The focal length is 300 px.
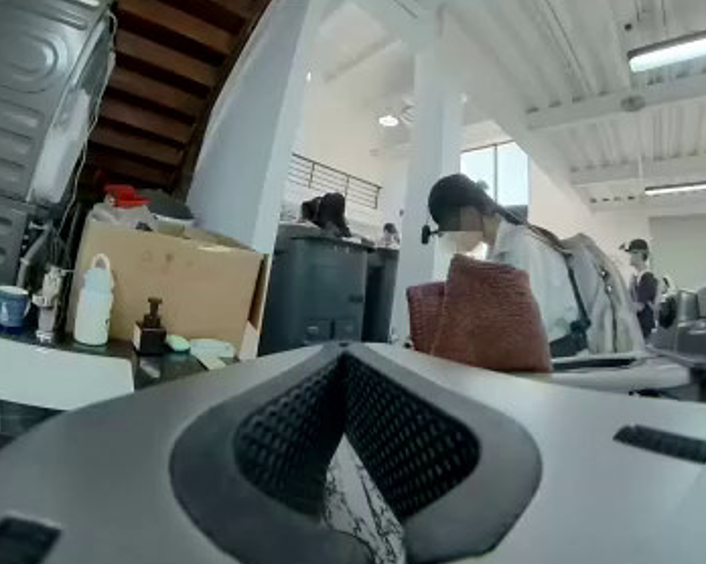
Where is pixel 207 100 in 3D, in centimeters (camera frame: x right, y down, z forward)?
(-108.3, -128.9, 182.7)

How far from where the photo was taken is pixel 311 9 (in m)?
1.14

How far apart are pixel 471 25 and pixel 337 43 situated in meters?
1.18

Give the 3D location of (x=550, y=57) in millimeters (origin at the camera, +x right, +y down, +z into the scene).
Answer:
(1706, -1741, 1835)

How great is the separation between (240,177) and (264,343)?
0.85 m

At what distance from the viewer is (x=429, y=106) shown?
1.63 metres

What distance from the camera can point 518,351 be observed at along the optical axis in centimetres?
15.4

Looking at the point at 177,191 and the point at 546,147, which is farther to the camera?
the point at 546,147

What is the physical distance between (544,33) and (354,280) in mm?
2309

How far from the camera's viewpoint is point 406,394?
0.276 ft

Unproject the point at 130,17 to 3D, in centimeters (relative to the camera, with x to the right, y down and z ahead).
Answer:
(-137.8, -151.3, 112.0)

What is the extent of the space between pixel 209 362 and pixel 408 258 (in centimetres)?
122.2

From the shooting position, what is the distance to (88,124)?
92.5 centimetres

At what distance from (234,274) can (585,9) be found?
270.6cm

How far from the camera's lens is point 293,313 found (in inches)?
56.76

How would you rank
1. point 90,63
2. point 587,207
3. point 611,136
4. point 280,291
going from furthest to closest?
point 587,207, point 611,136, point 280,291, point 90,63

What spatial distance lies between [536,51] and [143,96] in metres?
3.12

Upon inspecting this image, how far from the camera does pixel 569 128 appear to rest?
2.62 metres

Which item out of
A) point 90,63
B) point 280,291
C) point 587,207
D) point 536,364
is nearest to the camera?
point 536,364

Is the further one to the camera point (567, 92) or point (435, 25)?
point (567, 92)

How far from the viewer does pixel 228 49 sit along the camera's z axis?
151.4 centimetres

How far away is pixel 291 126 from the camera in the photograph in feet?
3.92

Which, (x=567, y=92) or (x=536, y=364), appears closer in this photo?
(x=536, y=364)
